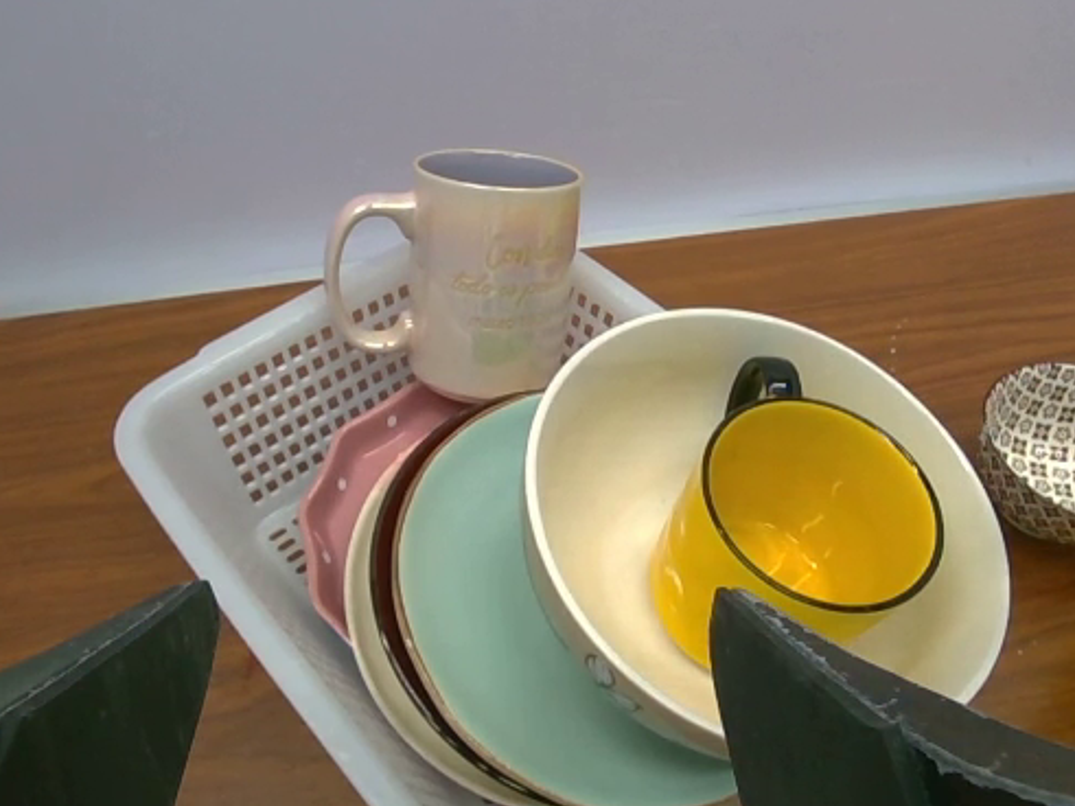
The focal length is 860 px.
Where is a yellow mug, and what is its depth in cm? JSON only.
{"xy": [806, 511], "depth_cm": 35.7}
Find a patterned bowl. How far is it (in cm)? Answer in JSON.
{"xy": [1073, 430], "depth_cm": 50.6}
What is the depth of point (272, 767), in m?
0.411
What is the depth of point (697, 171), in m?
0.657
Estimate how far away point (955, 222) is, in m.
0.671
